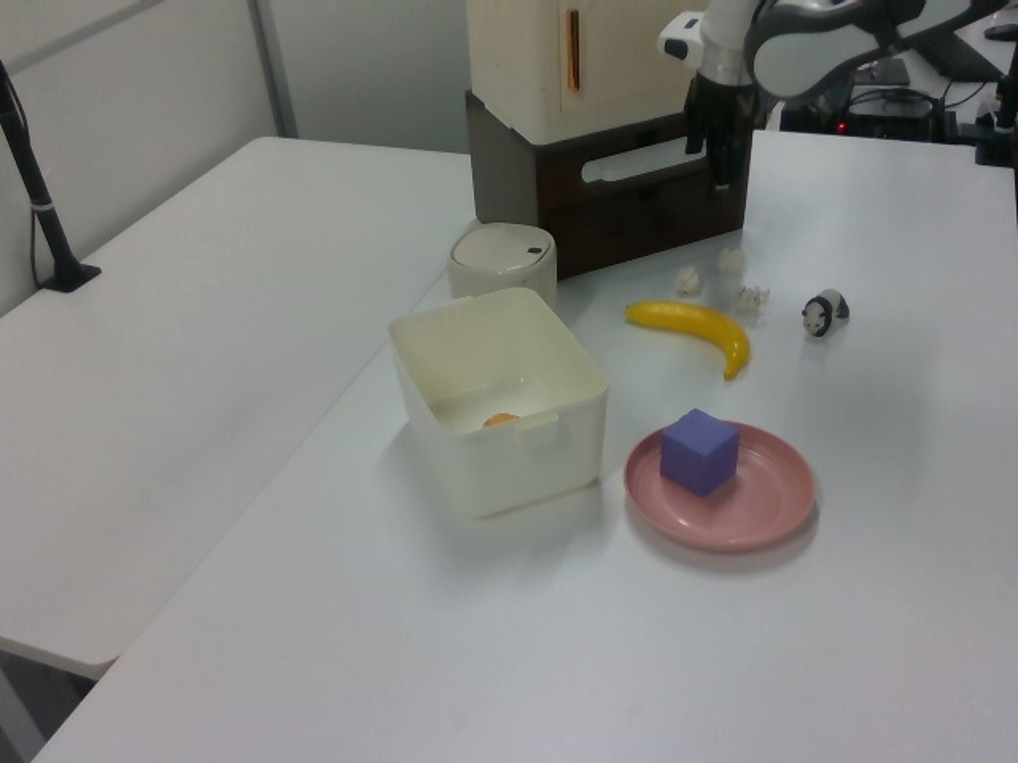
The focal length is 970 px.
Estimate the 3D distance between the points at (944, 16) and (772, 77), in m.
0.166
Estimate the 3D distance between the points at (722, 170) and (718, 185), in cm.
3.7
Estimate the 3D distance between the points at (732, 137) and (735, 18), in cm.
15.8
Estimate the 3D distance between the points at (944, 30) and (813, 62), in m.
0.119
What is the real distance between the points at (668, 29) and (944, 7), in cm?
34.2
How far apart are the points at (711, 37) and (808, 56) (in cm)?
16.7
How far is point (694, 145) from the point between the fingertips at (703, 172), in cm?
4.4
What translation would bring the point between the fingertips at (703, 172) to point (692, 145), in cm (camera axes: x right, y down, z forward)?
-1.2, -4.0, 1.5
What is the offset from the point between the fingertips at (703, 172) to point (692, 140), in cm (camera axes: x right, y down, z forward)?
-1.3, -4.4, 0.9
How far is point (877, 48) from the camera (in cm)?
93.8
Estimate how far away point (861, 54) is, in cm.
94.7
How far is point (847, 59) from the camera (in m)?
0.955
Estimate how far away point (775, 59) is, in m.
0.978
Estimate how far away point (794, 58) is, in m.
0.968
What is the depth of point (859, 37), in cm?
93.5
